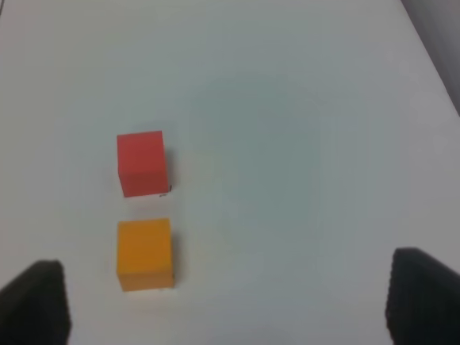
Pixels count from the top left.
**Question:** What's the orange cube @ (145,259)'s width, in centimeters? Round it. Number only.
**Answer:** 4

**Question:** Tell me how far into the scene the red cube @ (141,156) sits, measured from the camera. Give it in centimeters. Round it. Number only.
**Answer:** 40

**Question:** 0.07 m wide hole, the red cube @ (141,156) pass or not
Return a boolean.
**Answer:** true

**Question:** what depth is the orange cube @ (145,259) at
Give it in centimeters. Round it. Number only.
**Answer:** 35

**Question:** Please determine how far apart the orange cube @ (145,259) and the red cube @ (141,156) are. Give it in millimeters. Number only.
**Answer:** 91

